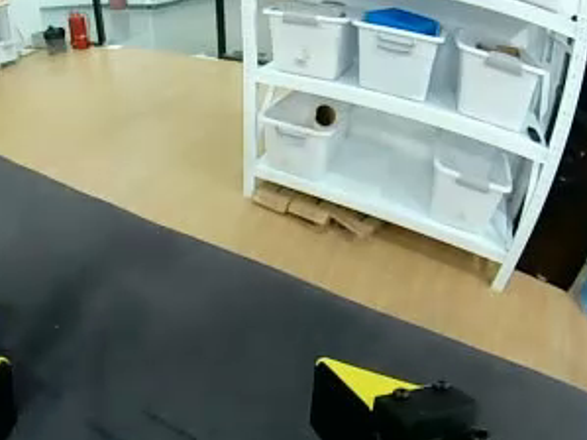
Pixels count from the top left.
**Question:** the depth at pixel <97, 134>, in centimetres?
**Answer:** 209.4

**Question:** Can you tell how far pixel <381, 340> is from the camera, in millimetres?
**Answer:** 342

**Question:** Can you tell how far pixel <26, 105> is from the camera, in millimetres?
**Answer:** 2406

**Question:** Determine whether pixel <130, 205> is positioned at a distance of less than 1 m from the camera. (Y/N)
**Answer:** N.

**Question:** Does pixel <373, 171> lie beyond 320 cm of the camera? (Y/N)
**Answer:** N.

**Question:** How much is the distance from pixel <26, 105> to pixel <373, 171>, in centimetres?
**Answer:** 238.3

